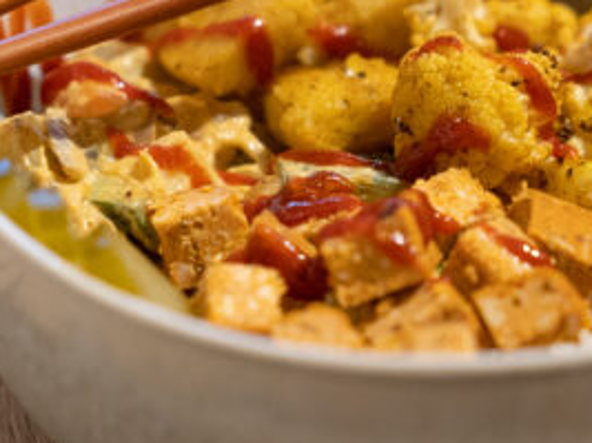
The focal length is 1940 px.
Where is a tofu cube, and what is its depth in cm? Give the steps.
Position in the image: (426, 322)
Edge pixels: (364, 328), (475, 317)
Size in pixels = sqrt((475 - 364)**2 + (328 - 317)**2) = 112 px
True size ~ 1.7 cm
Depth = focal length * true size / size in pixels = 1940 * 1.7 / 112 = 29.4 cm
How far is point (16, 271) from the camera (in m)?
0.294
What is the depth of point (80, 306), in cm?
28.5
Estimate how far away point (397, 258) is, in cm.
30.4
